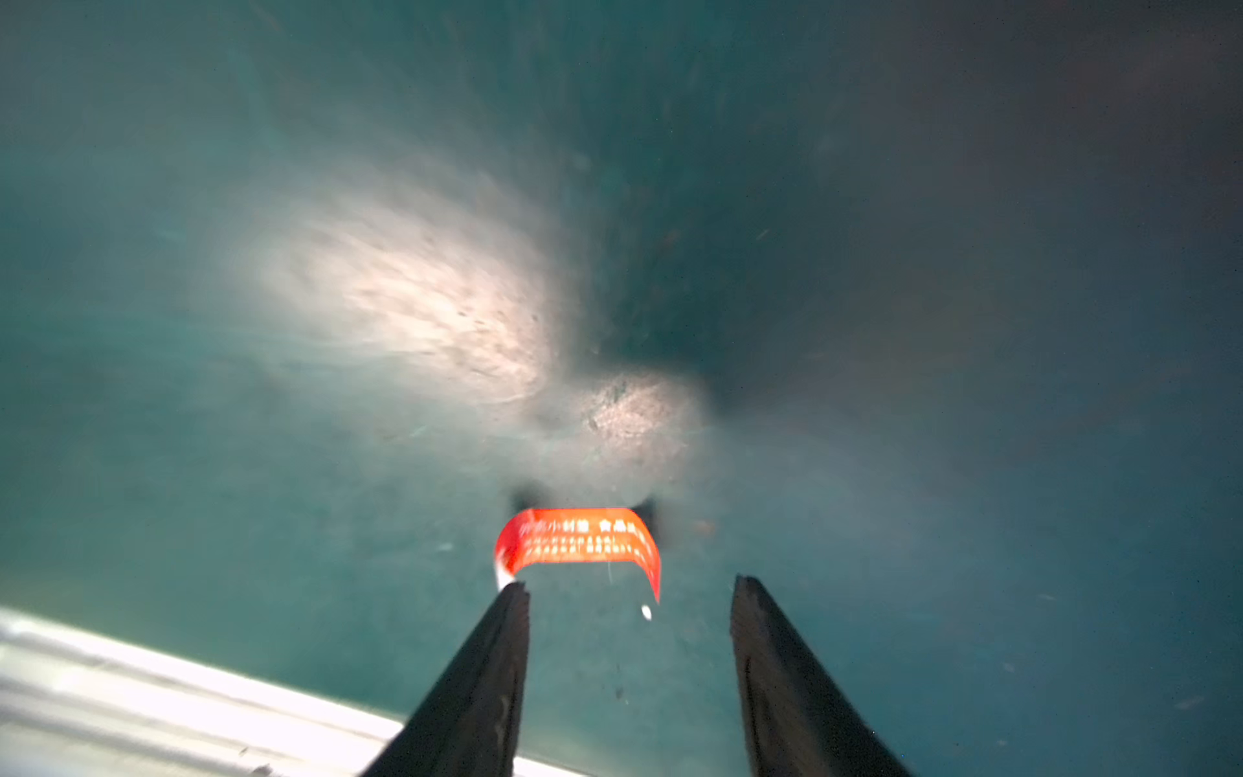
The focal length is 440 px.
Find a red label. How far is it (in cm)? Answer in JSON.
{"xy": [579, 540], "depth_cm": 14.1}
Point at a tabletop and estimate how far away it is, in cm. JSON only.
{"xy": [268, 471], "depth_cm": 13.1}
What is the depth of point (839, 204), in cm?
10.4
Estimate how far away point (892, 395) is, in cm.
12.4
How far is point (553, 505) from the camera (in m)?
0.137
